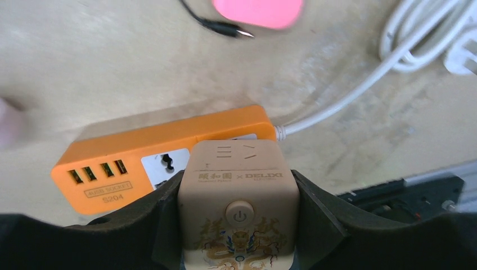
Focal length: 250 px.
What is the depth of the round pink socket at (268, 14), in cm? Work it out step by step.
True size ≈ 5.1 cm
Opposite edges: (221, 14), (299, 14)
Size in pixels = 299 - 221 = 78 px
Distance = focal length * true size / size in pixels = 250 * 5.1 / 78 = 16.3 cm
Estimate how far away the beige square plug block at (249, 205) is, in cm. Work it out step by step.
True size ≈ 5.2 cm
Opposite edges: (178, 205), (298, 205)
Size in pixels = 298 - 178 = 120 px
Distance = focal length * true size / size in pixels = 250 * 5.2 / 120 = 10.8 cm
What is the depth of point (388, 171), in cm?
26.3
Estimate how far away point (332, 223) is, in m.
0.077
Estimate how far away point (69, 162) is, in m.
0.162
